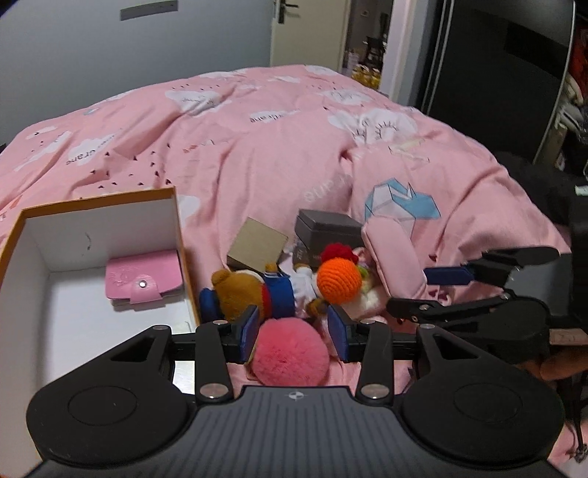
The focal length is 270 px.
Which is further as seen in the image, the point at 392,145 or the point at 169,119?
the point at 169,119

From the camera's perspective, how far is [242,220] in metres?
0.399

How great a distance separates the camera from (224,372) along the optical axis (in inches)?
2.73

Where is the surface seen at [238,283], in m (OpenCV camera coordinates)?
(-0.058, 0.038, 0.274)

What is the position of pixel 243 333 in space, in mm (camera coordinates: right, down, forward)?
(-21, 36, 108)

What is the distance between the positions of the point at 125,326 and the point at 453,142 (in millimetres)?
682

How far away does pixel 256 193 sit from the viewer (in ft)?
1.358

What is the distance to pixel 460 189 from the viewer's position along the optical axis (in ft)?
1.026

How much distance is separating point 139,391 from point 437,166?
0.399 m

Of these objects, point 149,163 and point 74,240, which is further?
point 149,163

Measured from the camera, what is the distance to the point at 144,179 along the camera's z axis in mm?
436

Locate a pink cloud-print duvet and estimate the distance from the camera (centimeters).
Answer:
(257, 154), 44.9 centimeters

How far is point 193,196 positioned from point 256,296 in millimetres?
237

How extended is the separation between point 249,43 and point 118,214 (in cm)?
214.4

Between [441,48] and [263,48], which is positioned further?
[263,48]

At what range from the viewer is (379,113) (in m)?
0.564

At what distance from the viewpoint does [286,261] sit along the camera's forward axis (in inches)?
13.96

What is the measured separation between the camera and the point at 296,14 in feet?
5.427

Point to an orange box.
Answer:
(176, 221)
